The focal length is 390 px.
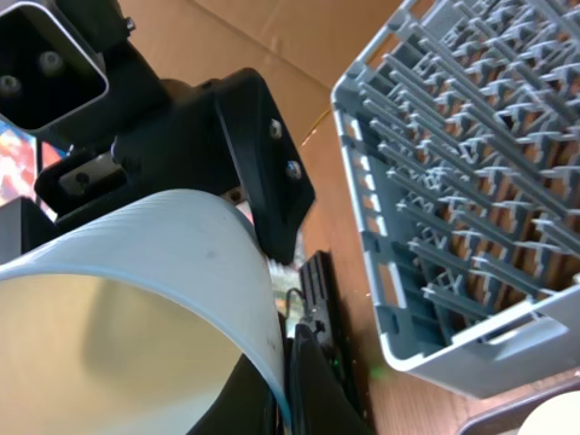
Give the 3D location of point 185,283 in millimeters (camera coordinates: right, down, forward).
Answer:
(-21, 13, 78)

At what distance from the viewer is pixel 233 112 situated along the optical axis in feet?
0.477

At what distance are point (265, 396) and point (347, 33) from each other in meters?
0.815

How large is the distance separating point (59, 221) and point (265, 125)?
107 millimetres

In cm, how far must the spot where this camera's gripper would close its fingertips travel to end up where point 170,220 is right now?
4.4

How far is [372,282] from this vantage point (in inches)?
15.55

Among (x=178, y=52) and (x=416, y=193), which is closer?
(x=416, y=193)

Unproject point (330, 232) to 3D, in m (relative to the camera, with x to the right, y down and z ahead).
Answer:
(0.068, 0.026, 0.671)

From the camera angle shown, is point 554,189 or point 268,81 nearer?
point 554,189

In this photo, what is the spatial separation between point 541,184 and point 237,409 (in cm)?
40.8

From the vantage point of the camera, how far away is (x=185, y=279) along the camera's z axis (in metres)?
0.079

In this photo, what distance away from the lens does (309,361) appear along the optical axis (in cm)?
7.9

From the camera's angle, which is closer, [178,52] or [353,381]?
[353,381]

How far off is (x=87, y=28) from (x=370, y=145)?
0.474m

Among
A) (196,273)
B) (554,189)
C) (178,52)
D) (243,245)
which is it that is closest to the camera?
(196,273)

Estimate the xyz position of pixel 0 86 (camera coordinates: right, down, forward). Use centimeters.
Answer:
(-10.3, -4.7, 13.5)

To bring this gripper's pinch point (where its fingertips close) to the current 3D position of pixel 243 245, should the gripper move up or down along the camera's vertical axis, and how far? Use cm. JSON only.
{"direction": "up", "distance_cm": 2.6}

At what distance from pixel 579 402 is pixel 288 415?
0.279 metres

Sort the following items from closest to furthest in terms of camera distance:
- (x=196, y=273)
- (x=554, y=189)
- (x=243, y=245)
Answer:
(x=196, y=273)
(x=243, y=245)
(x=554, y=189)

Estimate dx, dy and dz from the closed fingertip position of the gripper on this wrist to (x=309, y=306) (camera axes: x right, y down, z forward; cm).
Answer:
(3.3, 10.1, 50.4)

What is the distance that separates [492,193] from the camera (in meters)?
0.424

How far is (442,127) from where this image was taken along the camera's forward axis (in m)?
0.530

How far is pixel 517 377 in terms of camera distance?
1.068 ft

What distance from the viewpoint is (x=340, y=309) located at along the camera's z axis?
0.571m

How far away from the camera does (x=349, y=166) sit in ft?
1.719

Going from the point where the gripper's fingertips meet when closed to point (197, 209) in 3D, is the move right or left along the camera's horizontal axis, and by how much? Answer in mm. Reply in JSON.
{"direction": "left", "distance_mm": 25}

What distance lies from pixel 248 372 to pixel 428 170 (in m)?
0.492
